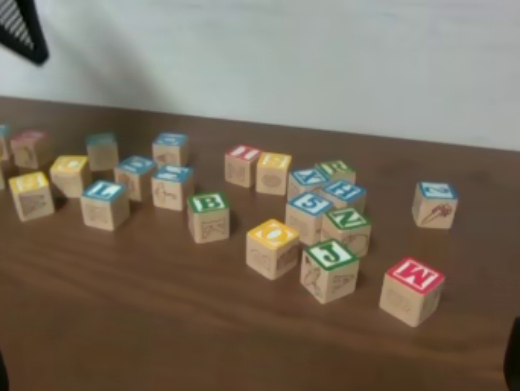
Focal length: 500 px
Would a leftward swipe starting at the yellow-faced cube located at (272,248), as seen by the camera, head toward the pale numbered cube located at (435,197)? no
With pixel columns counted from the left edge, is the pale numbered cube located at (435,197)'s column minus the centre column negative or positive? positive
